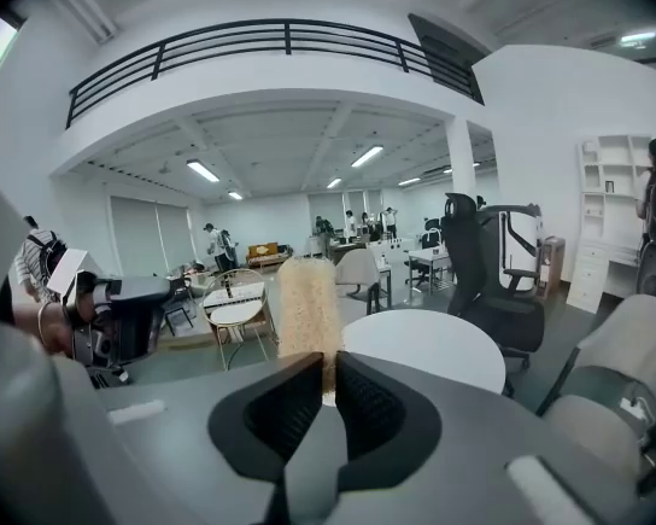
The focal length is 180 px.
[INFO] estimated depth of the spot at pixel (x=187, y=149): 230 centimetres
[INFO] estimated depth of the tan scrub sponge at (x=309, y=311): 11 centimetres
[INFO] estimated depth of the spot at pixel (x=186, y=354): 178 centimetres
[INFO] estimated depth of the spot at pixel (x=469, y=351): 39 centimetres
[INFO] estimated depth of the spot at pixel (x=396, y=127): 273 centimetres
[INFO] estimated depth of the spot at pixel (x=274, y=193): 534 centimetres
